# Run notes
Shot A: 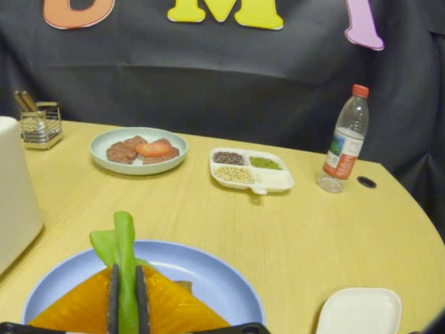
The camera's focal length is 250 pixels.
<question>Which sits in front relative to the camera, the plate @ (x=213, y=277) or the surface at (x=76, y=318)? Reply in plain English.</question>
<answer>For the plate @ (x=213, y=277) versus the surface at (x=76, y=318), closer to the camera is the surface at (x=76, y=318).</answer>
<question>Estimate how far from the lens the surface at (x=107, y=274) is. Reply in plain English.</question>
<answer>The camera is separated from the surface at (x=107, y=274) by 118 mm.</answer>
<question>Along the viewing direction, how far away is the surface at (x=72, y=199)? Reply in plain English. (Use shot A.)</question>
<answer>The camera is separated from the surface at (x=72, y=199) by 315 mm.</answer>
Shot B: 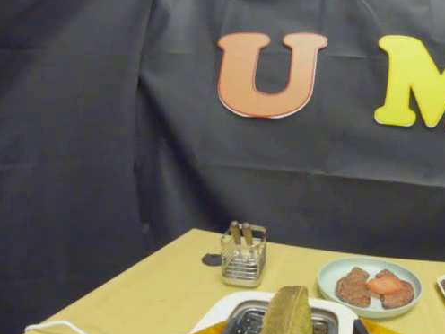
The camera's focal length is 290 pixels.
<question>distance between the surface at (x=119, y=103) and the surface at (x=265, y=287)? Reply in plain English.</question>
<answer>distance from the surface at (x=119, y=103) to the surface at (x=265, y=287) is roughly 694 mm</answer>
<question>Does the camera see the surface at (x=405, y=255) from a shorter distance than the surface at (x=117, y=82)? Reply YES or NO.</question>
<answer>YES</answer>
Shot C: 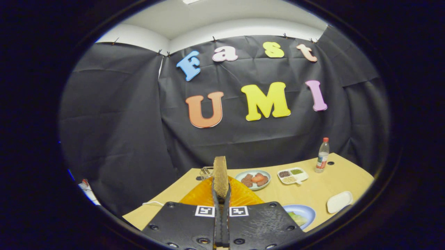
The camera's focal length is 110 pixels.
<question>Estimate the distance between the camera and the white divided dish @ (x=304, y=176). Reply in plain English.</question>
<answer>Relative to the camera, the white divided dish @ (x=304, y=176) sits at a depth of 424 mm.</answer>
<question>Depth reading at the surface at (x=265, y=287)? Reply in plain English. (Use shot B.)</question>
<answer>The photo places the surface at (x=265, y=287) at a depth of 480 mm.</answer>
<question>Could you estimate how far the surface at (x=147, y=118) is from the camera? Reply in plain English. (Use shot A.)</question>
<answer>The estimated depth of the surface at (x=147, y=118) from the camera is 740 mm.</answer>
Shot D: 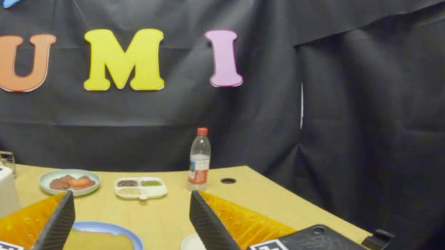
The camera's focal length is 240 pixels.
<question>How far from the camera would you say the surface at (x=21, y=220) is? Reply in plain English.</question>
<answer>From the viewpoint of this photo, the surface at (x=21, y=220) is 77 mm away.</answer>
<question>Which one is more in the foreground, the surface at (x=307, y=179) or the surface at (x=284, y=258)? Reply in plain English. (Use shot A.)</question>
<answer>In the depth comparison of the surface at (x=307, y=179) and the surface at (x=284, y=258), the closer one is the surface at (x=284, y=258).</answer>
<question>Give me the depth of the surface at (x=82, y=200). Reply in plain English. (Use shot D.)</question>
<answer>From the lens, the surface at (x=82, y=200) is about 550 mm away.</answer>
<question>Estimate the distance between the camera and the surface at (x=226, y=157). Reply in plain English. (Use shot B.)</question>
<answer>As far as I can tell, the surface at (x=226, y=157) is 818 mm from the camera.</answer>
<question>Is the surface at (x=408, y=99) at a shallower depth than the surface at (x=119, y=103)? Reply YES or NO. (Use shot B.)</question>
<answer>YES</answer>
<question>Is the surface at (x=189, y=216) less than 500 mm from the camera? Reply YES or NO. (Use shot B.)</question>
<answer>NO</answer>
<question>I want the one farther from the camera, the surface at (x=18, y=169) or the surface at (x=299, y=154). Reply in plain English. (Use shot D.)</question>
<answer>Between the surface at (x=18, y=169) and the surface at (x=299, y=154), the more distant from the lens is the surface at (x=299, y=154).</answer>
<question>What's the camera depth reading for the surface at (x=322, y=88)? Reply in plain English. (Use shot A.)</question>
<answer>The camera sees the surface at (x=322, y=88) at a depth of 704 mm.</answer>
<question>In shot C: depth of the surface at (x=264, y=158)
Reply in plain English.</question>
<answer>Seen from the camera, the surface at (x=264, y=158) lies at a depth of 791 mm.</answer>
